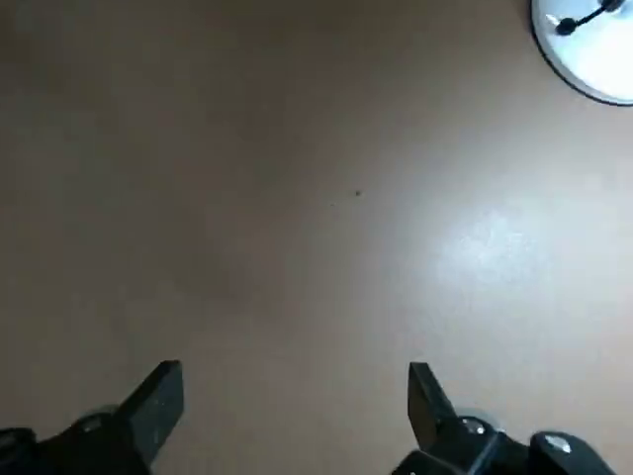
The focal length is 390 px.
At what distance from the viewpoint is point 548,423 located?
263 millimetres

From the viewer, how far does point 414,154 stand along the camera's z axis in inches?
10.81

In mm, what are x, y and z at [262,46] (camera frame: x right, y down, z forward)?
(-40, -141, 273)

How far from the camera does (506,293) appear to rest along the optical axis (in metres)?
0.271

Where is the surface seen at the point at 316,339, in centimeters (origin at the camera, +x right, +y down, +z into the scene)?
(-0.1, 6.4, 25.2)

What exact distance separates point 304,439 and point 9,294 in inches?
8.09

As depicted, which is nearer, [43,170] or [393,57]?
[43,170]

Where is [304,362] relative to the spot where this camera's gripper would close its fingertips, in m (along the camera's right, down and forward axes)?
(-0.001, 0.027, 0.093)

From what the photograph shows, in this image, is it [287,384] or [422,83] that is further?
[422,83]

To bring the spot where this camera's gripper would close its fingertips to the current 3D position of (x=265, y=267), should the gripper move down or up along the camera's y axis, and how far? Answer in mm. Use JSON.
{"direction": "up", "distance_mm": 34}

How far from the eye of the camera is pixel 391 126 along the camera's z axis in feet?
0.901

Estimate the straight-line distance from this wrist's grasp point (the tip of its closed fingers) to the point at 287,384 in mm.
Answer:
100

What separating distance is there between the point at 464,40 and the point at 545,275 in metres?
0.188

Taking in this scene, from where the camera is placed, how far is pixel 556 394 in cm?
26.6

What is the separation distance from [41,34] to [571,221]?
1.298ft

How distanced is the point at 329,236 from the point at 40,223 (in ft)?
0.611

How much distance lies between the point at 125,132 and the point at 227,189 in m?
0.079

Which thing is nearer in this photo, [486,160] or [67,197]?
[67,197]

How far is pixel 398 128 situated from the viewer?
0.275m

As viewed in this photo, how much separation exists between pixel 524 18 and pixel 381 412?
1.038ft

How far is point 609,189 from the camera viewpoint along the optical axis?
289mm

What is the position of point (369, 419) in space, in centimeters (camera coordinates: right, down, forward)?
(3.4, 11.5, 25.0)

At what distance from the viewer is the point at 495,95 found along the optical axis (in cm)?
29.0

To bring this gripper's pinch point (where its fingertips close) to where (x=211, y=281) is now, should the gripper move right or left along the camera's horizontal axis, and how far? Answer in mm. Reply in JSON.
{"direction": "left", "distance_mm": 62}

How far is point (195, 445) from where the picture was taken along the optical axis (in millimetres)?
238
